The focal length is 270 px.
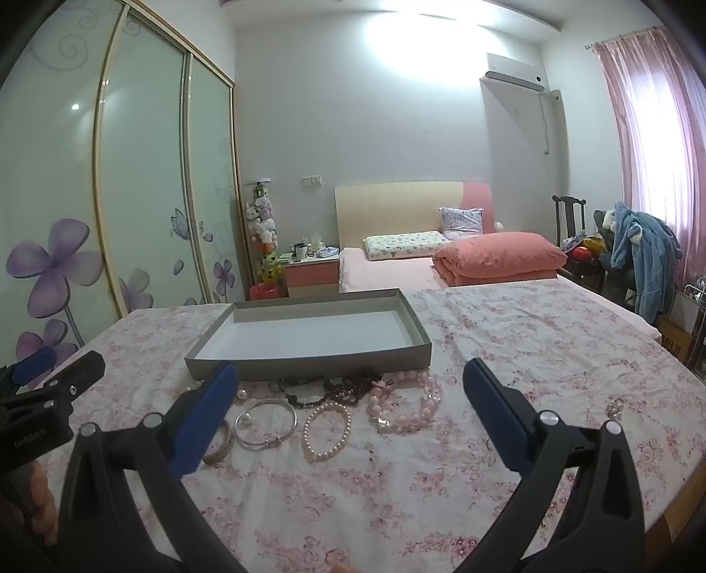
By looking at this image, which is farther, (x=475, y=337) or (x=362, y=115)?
(x=362, y=115)

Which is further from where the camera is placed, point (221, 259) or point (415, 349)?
point (221, 259)

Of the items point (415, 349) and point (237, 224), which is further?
point (237, 224)

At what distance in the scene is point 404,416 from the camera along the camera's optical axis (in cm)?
25.2

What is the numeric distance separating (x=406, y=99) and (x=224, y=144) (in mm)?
1708

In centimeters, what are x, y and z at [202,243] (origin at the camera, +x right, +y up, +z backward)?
(-101.2, 30.1, -162.8)

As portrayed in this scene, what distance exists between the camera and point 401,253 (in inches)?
78.34

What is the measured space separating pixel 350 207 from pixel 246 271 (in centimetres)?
112.6

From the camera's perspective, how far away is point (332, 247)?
91.87 inches

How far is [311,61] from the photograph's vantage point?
190.9cm

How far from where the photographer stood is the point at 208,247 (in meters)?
1.723

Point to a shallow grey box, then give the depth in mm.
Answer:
(309, 364), 313 mm

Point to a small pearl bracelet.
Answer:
(327, 432)

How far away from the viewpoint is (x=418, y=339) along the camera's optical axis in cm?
37.0

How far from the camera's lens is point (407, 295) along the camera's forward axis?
557mm

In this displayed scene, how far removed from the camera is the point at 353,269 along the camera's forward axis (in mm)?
1848

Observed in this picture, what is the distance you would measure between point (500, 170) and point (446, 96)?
0.921 metres

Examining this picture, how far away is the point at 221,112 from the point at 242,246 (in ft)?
4.185

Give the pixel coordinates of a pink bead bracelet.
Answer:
(406, 403)

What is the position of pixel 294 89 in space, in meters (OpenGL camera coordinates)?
(-0.542, 1.860, -2.006)
